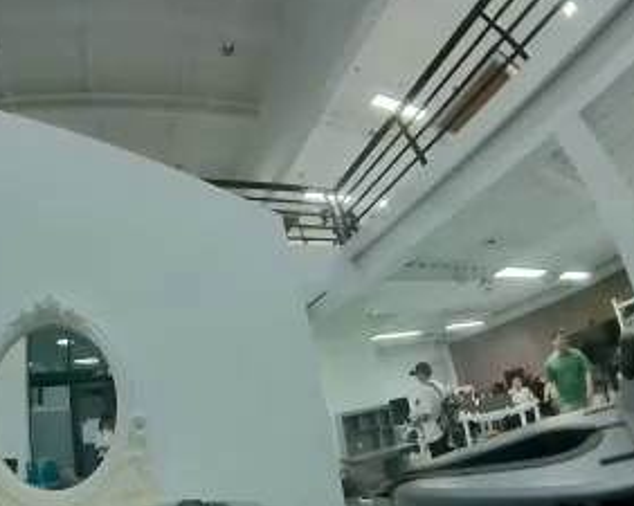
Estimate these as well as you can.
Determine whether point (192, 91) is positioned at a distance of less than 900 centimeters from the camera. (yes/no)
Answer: Yes.
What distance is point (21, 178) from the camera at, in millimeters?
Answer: 1150 millimeters.
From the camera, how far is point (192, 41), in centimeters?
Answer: 437.6 centimeters.
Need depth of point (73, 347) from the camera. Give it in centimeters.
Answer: 95.2 centimeters.
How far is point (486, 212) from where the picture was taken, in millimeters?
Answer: 3801 millimeters.
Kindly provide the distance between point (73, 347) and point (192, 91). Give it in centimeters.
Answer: 513.3 centimeters.
